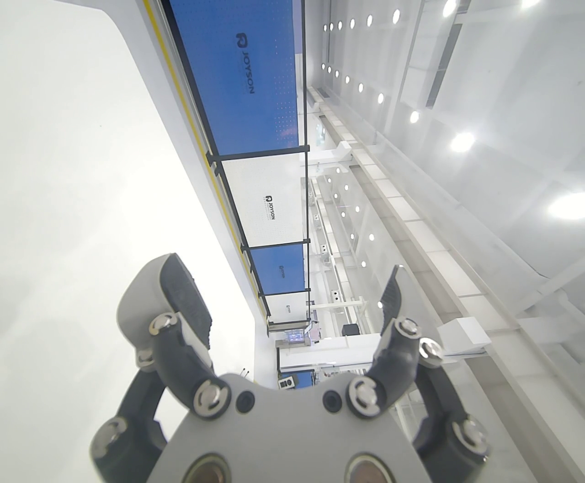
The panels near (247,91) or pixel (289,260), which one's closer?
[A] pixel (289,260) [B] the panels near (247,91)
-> B
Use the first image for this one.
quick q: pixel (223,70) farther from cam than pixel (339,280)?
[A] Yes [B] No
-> B
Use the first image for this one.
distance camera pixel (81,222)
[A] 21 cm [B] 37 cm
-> A
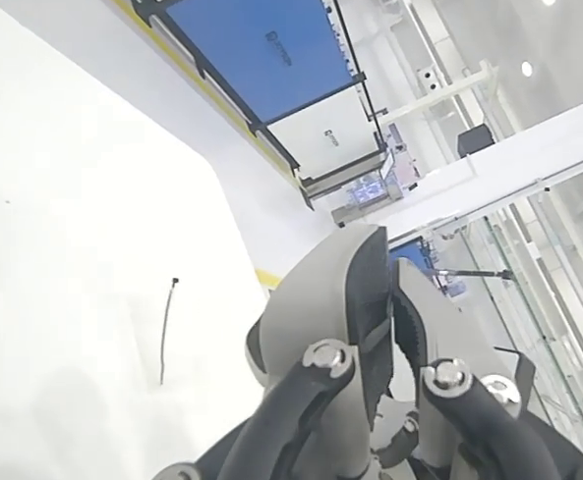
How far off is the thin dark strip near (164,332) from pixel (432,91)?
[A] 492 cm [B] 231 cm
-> A
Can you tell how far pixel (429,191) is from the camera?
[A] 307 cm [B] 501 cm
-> A
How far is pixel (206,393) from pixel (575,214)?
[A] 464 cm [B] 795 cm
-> A
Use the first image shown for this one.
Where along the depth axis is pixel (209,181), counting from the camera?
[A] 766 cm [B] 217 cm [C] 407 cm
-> B
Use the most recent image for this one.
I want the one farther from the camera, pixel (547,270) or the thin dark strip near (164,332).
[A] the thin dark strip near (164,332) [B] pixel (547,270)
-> B
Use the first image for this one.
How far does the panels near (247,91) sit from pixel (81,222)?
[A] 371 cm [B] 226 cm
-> B
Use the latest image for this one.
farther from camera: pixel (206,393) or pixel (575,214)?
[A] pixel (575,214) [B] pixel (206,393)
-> A
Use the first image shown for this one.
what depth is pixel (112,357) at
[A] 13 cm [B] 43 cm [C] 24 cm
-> C
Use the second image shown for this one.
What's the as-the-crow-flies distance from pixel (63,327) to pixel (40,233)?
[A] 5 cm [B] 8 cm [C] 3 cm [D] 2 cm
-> B
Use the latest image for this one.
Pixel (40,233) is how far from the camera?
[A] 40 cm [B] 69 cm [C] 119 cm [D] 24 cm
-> A
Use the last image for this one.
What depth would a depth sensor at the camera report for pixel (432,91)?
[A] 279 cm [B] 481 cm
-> B
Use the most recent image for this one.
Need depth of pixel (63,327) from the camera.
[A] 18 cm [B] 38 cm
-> B
